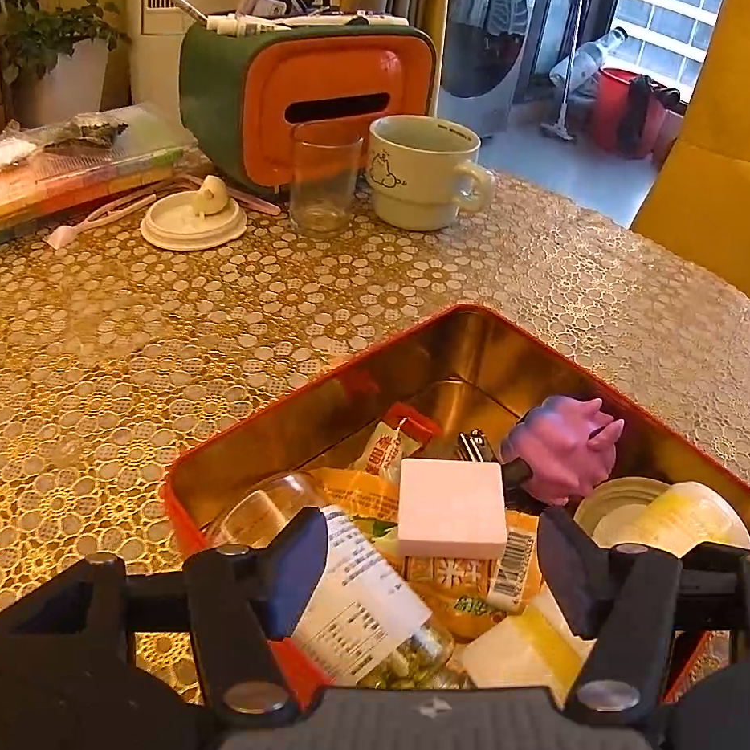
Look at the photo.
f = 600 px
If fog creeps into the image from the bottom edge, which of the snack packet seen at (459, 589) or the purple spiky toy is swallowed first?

The snack packet.

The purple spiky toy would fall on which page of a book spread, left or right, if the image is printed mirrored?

Left.

